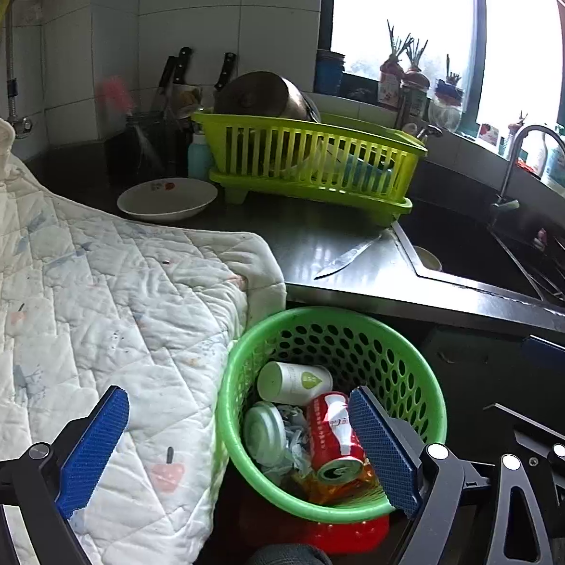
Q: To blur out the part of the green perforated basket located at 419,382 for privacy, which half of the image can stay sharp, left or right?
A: left
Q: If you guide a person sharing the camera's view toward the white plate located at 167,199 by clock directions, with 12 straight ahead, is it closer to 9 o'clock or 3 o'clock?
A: 9 o'clock
